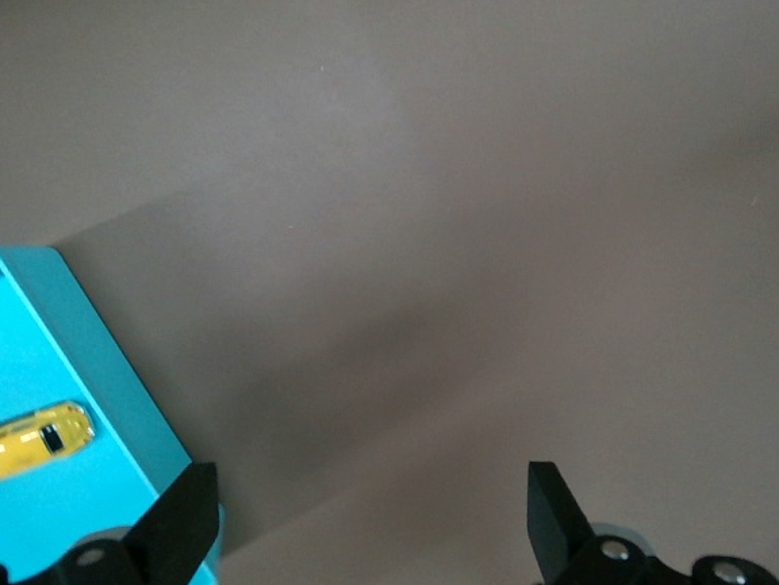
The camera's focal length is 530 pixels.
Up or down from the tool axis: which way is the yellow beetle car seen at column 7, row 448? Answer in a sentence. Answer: To aim directly at the yellow beetle car seen at column 7, row 448, the end effector must shift, in its own frame, down.
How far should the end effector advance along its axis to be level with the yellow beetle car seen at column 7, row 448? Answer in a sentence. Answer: In the gripper's forward direction, the gap from the tips to the yellow beetle car seen at column 7, row 448 measures 25.4 centimetres.
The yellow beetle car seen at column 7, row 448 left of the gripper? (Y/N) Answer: Y
